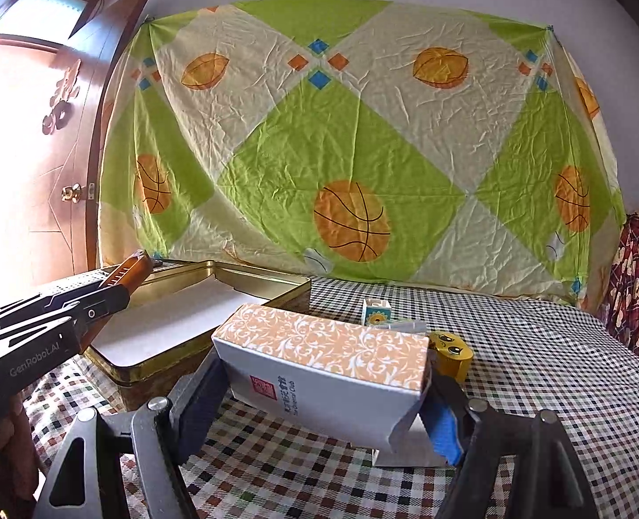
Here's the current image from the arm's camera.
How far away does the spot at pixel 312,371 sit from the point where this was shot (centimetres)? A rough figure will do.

About 8 centimetres.

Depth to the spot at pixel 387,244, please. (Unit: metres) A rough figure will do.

Roughly 0.53 metres.

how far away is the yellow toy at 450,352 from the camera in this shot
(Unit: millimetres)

The depth is 221 millimetres.

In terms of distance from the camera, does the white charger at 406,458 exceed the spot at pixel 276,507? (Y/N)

Y

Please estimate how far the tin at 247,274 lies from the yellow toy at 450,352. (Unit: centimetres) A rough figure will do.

It's about 32 centimetres.

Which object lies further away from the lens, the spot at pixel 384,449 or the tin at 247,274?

That's the tin at 247,274.

